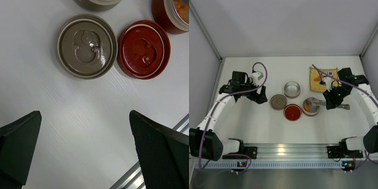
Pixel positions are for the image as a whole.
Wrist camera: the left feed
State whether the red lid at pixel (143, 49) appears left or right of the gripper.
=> The red lid at pixel (143, 49)? right.
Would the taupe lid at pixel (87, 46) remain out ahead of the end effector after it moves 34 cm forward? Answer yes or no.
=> No
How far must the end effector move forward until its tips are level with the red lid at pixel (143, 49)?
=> That'd be 7.7 in.
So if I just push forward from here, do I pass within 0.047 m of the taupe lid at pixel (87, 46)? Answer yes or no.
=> Yes
